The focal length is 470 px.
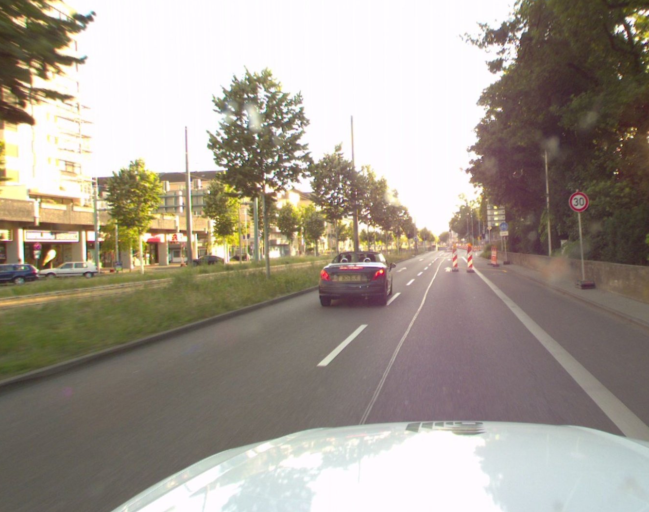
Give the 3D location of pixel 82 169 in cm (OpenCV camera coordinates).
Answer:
(-3062, -1150, 7227)

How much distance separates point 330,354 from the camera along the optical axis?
678 cm

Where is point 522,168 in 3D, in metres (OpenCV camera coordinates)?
(10.92, -4.76, 24.10)

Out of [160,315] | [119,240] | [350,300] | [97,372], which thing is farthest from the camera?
[119,240]

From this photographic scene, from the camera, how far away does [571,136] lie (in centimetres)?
1724

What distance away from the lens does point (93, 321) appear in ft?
31.3

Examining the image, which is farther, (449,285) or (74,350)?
(449,285)

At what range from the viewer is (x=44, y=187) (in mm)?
64471

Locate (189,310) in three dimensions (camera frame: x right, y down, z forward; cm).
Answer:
(-263, 111, 1083)

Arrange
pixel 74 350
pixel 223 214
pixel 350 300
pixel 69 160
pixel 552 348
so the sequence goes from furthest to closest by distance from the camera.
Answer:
pixel 69 160, pixel 223 214, pixel 350 300, pixel 74 350, pixel 552 348

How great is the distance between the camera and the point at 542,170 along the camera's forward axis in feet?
75.1

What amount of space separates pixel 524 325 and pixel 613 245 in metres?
7.32

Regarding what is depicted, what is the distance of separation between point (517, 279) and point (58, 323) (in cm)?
1547

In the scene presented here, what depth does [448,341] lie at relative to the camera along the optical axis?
23.7 feet

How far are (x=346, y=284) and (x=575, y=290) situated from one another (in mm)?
6685

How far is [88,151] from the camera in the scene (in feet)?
240

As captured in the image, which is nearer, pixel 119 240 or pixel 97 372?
pixel 97 372

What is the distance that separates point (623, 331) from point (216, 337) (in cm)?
682

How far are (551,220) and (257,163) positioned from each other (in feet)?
45.9

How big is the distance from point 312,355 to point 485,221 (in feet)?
173

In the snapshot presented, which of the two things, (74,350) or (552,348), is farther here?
(74,350)

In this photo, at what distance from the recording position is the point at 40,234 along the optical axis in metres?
51.7

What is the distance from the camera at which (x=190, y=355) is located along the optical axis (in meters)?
7.30
